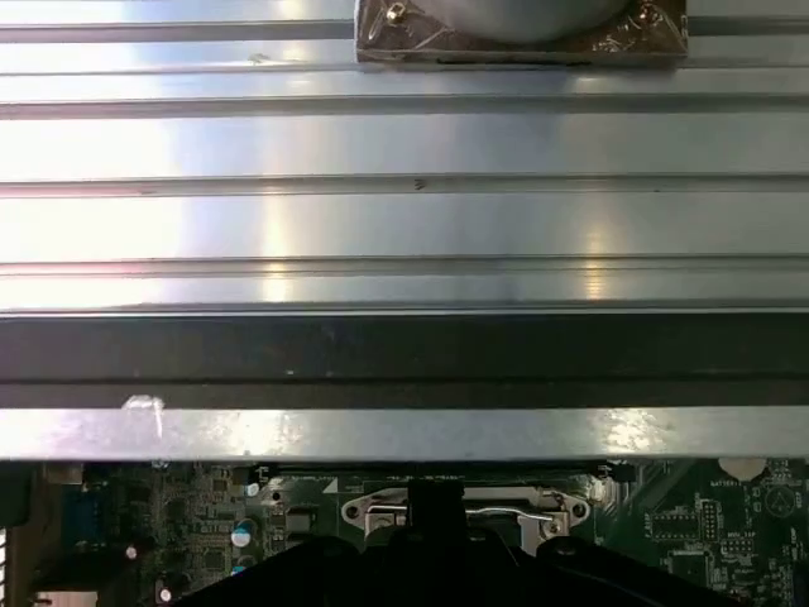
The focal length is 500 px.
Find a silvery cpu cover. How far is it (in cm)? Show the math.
Pixel: (571, 32)
Endpoints: (357, 32), (687, 32)
Size in the image = 687 - 357 = 330 px
Actual size: about 15.9 cm
Depth = focal length * actual size / size in the image = 500 * 15.9 / 330 = 24.1 cm
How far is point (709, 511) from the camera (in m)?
0.207
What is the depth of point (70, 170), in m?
0.244
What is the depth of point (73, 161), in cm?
24.4
